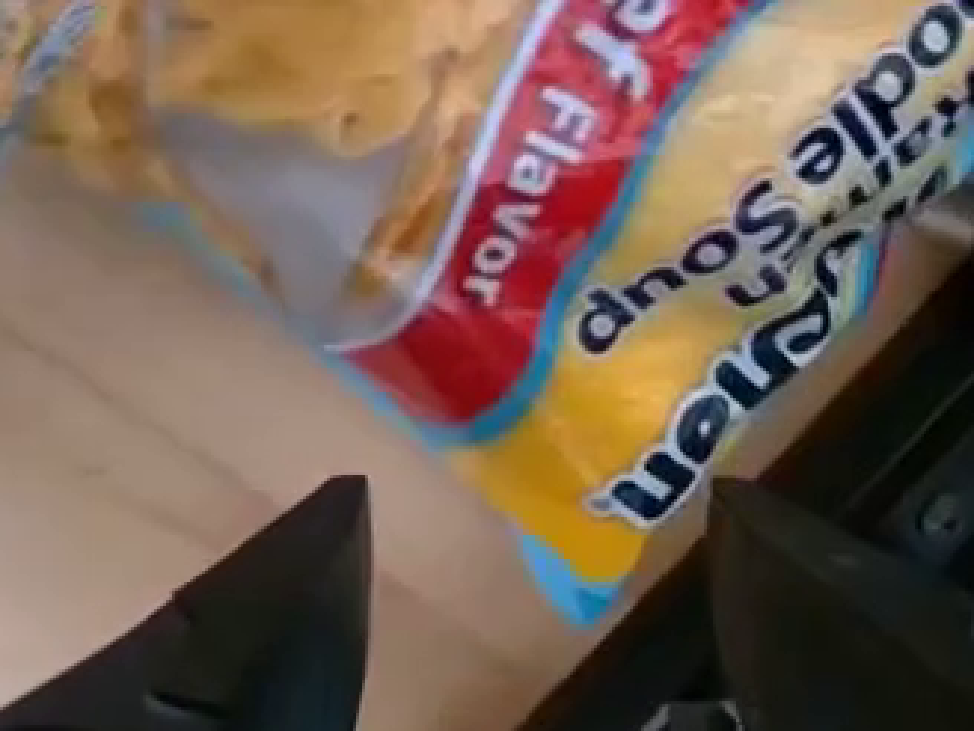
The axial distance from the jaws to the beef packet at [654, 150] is 0.8 centimetres.
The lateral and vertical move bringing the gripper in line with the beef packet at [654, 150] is 0.9 centimetres right and 4.1 centimetres up.
